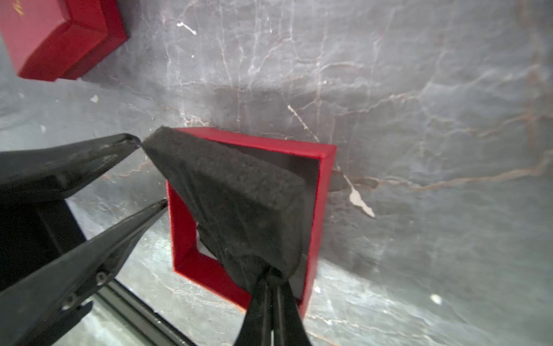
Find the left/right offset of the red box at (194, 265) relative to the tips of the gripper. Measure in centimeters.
Left: 4.7 centimeters.
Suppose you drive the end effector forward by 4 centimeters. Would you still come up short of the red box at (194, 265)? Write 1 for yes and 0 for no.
0
